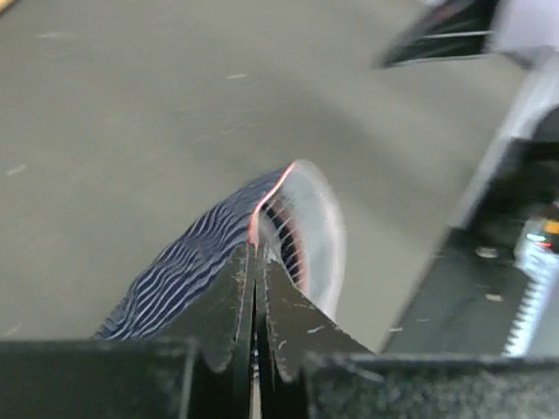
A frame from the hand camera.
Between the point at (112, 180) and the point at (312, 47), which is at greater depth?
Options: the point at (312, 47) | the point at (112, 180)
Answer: the point at (312, 47)
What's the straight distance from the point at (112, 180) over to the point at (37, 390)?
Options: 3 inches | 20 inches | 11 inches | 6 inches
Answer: 20 inches
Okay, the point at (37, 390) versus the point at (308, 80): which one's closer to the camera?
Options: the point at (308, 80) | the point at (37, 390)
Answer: the point at (37, 390)
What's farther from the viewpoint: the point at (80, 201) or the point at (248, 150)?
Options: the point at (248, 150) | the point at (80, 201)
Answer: the point at (248, 150)
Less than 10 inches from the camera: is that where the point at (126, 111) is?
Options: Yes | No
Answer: No
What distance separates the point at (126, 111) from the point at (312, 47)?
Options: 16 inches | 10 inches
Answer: 10 inches
